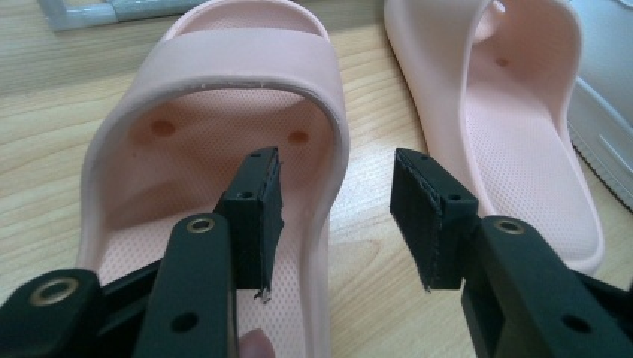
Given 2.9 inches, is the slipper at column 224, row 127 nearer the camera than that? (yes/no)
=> no
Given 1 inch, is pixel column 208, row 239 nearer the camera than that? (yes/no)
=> no
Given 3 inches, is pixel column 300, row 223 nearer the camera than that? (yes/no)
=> no
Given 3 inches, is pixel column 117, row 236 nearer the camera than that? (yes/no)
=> no
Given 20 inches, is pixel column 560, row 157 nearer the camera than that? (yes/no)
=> yes
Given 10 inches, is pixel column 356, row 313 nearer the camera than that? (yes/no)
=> yes
